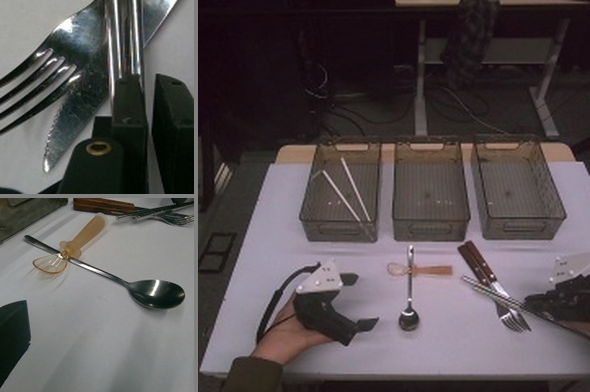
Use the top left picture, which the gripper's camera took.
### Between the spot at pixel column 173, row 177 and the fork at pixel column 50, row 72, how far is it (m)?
0.073 metres

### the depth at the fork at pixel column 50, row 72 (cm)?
12.9 centimetres

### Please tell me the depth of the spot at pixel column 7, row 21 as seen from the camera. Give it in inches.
5.5 inches

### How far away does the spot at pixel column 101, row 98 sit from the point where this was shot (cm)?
12.1 centimetres

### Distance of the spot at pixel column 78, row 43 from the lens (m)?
0.131 metres

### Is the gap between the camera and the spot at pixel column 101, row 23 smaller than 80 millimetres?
no

